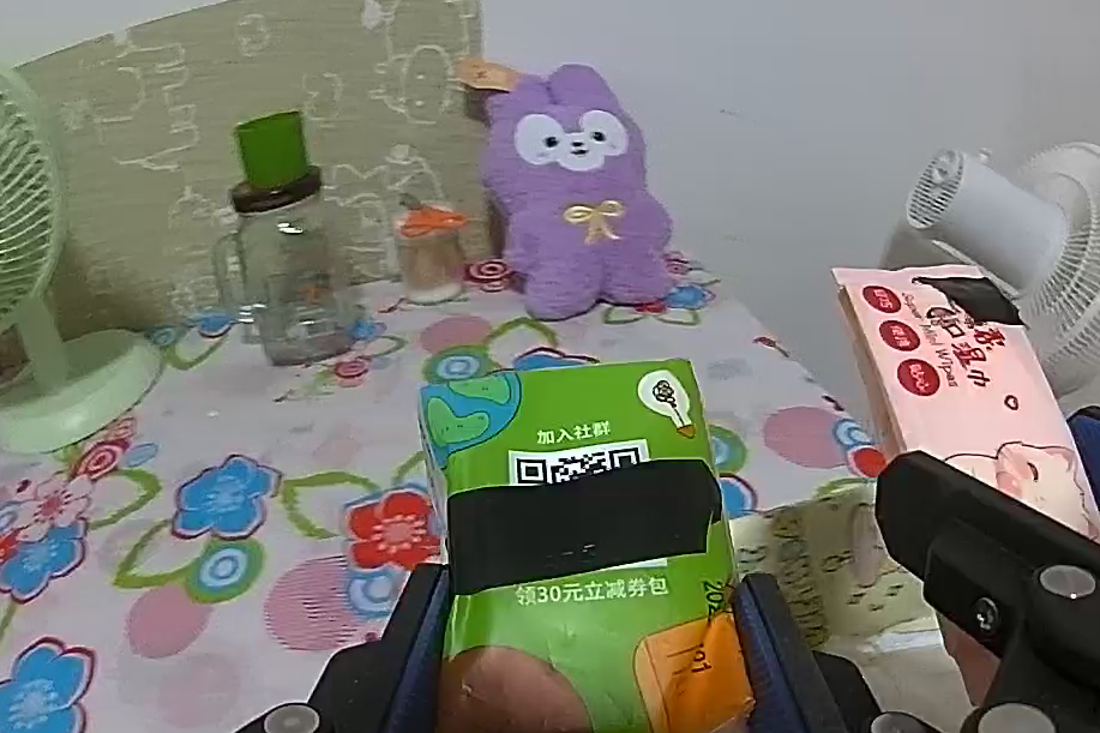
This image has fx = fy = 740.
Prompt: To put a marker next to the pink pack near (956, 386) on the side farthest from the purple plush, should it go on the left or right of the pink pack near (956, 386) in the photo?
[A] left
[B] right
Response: B

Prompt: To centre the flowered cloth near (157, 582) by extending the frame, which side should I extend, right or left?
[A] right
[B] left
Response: B

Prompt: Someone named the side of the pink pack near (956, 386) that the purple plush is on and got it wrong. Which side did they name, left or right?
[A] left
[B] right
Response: B

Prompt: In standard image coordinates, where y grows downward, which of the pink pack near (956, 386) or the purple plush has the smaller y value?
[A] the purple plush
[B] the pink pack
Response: A

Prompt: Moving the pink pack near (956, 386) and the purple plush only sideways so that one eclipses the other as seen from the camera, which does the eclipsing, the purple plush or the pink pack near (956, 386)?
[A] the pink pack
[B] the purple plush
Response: A

